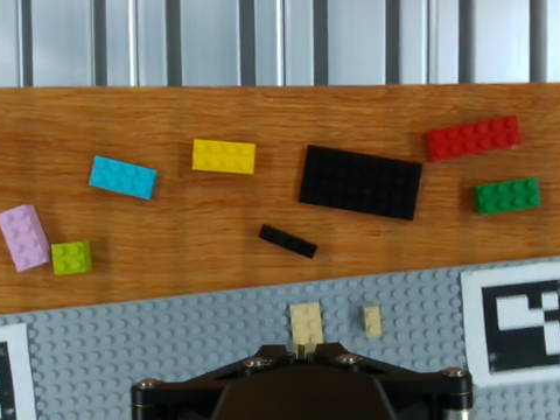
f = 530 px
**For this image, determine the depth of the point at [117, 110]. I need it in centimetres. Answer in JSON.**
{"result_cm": 29.3}

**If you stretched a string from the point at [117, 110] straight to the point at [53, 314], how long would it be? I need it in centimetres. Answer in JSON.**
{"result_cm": 11.7}

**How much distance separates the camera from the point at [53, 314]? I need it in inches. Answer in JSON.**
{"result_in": 11.6}

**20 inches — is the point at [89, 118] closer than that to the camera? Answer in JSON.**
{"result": true}

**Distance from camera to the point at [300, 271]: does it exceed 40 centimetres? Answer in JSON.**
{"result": false}

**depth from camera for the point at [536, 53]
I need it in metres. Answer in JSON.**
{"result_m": 0.289}

